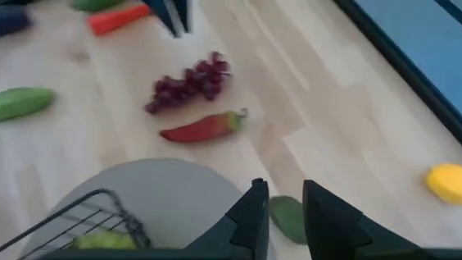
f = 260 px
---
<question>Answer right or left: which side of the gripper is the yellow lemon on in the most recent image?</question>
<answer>right</answer>
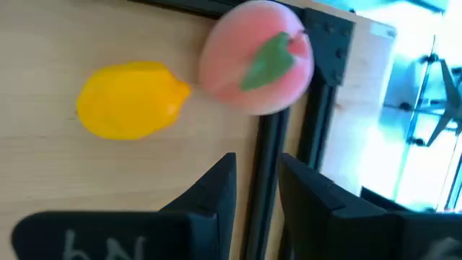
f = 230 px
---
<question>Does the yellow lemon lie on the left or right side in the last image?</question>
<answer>left</answer>
